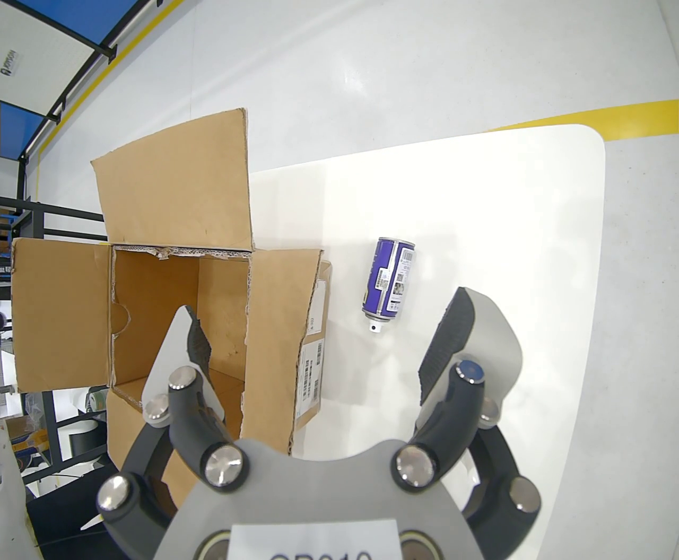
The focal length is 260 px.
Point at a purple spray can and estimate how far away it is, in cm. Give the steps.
Position in the image: (389, 287)
Endpoints: (376, 331), (397, 239)
Size in pixels = √((397 - 376)² + (331 - 239)²) = 94 px
Physical size ≈ 11.7 cm
Distance from the camera = focal length × physical size / size in pixels = 260 × 11.7 / 94 = 32.4 cm
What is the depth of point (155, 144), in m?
0.29
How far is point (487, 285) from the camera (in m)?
0.29
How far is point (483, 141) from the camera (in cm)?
28.8
